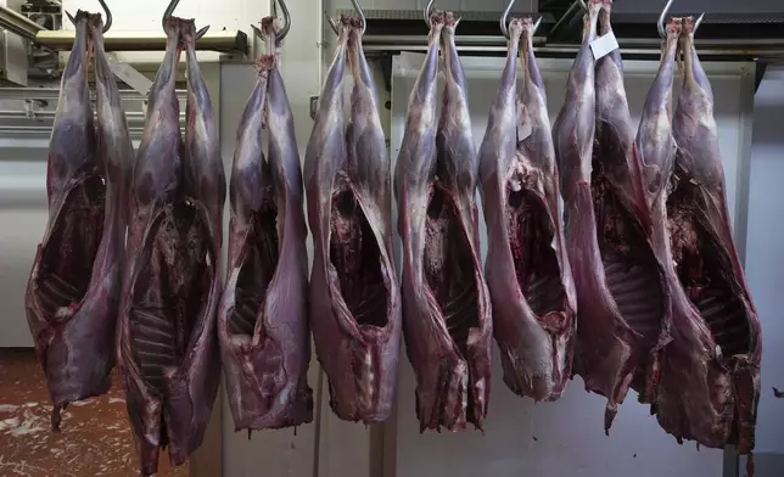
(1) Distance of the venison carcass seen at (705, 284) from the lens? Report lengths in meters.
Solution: The venison carcass seen at (705, 284) appears at a camera distance of 2.31m.
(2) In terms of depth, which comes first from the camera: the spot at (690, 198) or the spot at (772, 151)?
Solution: Comparing the spot at (690, 198) and the spot at (772, 151), the smaller distance from the camera belongs to the spot at (690, 198).
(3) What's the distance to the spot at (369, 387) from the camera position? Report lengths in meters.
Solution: The distance between the lens and the spot at (369, 387) is 2.07m.
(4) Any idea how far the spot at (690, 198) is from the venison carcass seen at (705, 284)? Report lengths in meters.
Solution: The vector from the spot at (690, 198) to the venison carcass seen at (705, 284) has a length of 0.26m.
